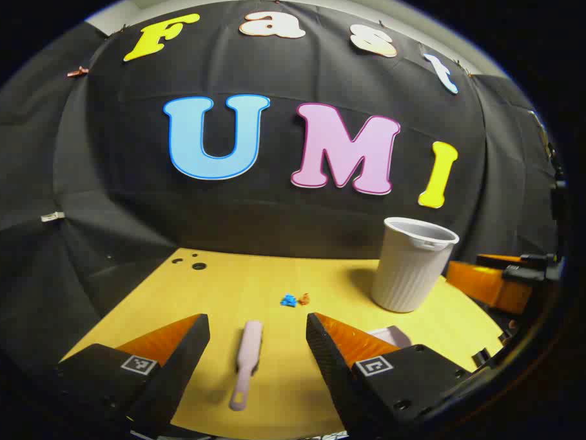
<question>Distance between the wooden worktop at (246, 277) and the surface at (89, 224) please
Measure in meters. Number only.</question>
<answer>0.636</answer>
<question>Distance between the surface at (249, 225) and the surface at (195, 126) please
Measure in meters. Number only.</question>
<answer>0.432</answer>
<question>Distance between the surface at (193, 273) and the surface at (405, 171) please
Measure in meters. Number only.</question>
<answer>0.847</answer>
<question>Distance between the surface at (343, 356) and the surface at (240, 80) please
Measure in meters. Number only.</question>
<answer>0.720</answer>
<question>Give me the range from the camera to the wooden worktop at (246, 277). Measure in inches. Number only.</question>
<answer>25.0</answer>
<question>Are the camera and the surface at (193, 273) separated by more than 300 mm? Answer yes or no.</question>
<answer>Yes</answer>
